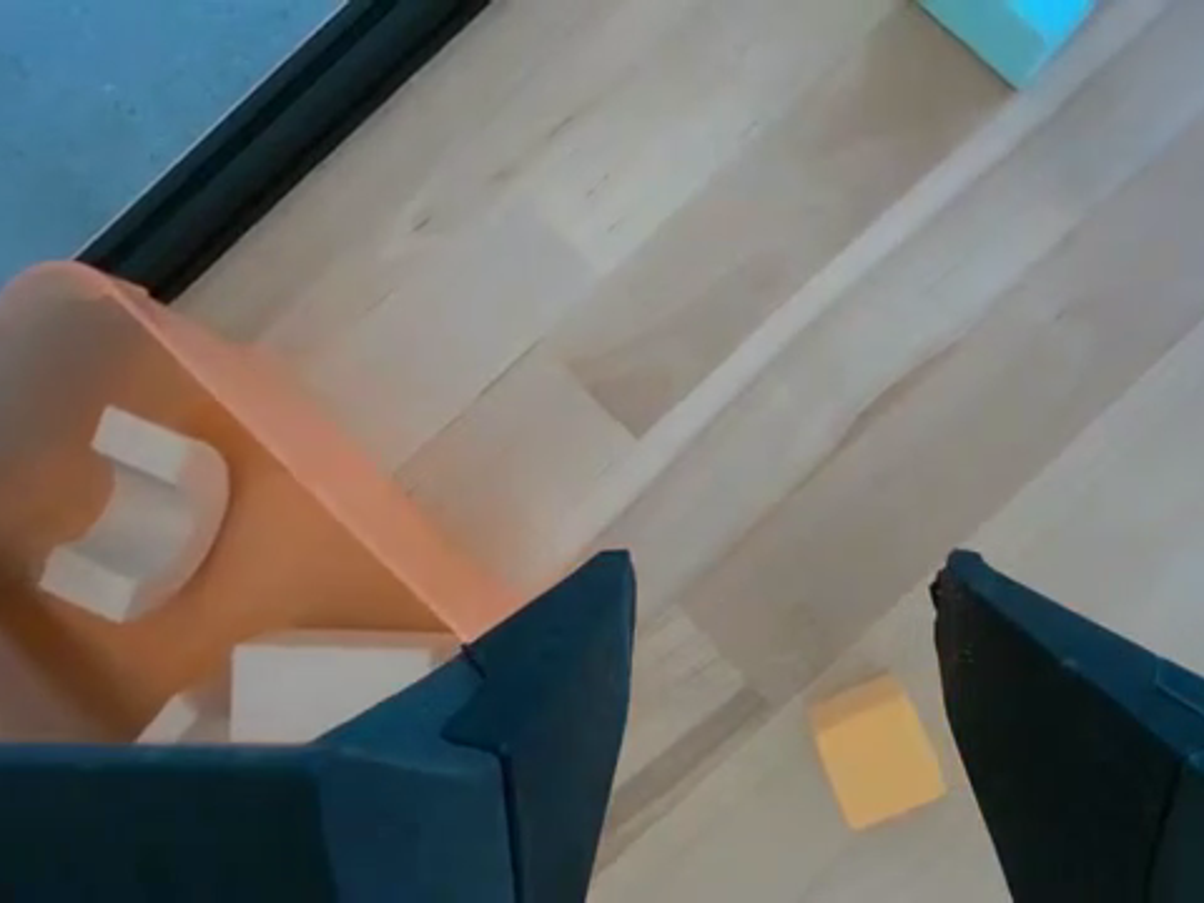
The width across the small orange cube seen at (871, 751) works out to 3.1 cm.
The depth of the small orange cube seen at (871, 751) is 23.1 cm.
